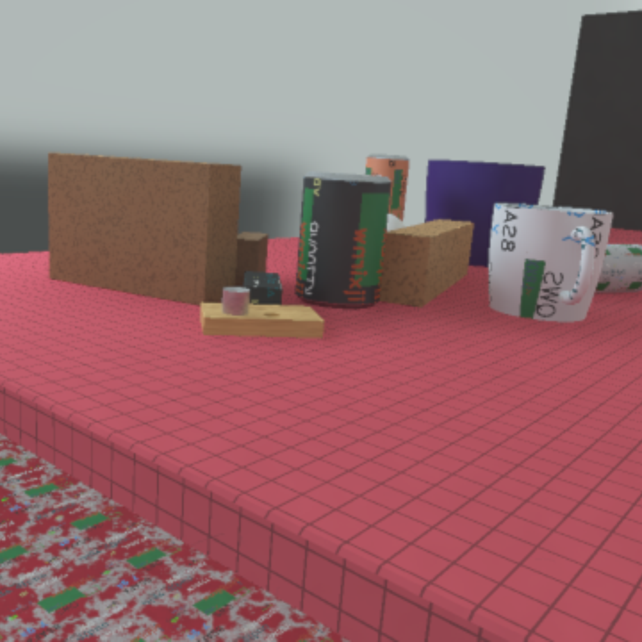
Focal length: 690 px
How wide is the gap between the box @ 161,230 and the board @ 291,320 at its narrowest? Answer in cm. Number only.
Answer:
4.3
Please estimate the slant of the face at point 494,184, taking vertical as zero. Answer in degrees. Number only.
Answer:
3
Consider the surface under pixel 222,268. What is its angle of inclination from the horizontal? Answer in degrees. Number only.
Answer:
90
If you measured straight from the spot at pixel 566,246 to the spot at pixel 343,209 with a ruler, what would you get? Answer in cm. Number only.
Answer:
18.5
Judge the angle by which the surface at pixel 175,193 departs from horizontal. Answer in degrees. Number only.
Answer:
90
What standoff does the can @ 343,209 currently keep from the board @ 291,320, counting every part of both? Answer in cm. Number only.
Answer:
5.9
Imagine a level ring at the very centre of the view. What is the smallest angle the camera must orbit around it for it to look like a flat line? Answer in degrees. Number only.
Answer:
13
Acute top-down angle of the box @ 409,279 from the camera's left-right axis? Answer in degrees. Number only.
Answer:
70
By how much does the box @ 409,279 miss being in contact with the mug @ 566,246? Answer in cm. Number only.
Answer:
4.3
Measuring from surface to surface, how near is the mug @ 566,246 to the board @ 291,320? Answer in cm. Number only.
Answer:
19.2
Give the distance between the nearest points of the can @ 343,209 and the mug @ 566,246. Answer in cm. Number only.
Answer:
9.8
